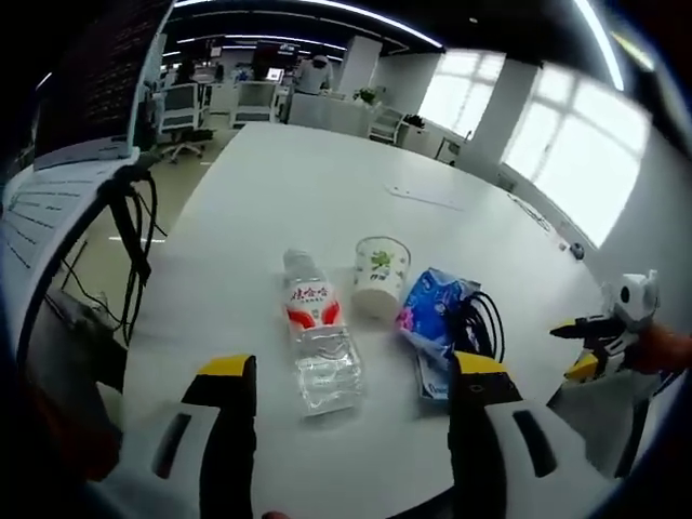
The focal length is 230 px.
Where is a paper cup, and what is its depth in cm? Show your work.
Location: (383, 258)
Endpoints: (369, 313), (387, 236)
Span in the image = √((387 - 369)² + (313 - 236)²) = 79 px
Actual span ≈ 9.5 cm
Depth = focal length · actual span / span in the image = 230 · 9.5 / 79 = 27.7 cm
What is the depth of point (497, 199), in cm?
106.9
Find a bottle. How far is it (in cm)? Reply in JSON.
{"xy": [328, 362], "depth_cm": 17.1}
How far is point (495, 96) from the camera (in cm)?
218.8
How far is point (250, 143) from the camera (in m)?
0.59
